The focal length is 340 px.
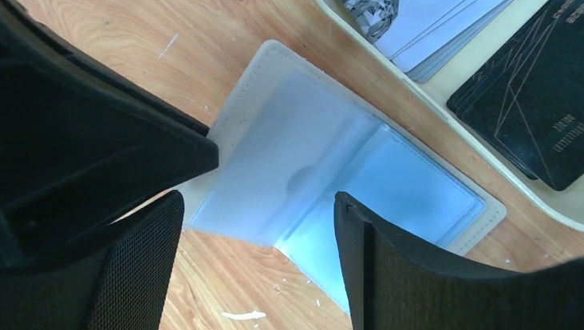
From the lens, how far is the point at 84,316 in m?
0.068

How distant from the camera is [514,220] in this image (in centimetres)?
17.7

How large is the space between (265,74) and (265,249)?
0.127 meters

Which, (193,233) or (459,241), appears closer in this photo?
(459,241)

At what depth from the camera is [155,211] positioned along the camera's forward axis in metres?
0.112

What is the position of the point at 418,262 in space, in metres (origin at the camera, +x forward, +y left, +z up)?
(0.074, -0.026, -0.020)

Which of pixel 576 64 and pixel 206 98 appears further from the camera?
pixel 206 98

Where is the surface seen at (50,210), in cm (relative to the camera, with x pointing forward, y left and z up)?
(10.9, 8.1, -1.5)

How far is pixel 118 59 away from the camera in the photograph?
252 millimetres

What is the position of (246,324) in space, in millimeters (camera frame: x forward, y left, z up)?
(238, 32, -111)

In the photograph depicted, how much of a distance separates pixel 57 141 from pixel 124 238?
4.0cm

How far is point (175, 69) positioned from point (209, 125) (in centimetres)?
4.8

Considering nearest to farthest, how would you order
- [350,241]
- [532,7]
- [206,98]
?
1. [350,241]
2. [532,7]
3. [206,98]

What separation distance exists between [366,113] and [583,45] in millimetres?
93

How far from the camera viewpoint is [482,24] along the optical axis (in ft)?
0.538

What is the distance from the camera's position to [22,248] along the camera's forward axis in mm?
98

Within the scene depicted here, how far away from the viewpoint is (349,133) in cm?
17.4

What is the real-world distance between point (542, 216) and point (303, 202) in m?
0.117

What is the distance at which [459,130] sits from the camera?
14.1 cm

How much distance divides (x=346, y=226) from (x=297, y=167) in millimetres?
59

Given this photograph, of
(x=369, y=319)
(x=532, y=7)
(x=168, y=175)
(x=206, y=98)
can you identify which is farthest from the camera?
(x=206, y=98)

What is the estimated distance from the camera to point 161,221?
0.116m

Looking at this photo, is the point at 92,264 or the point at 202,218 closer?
the point at 92,264
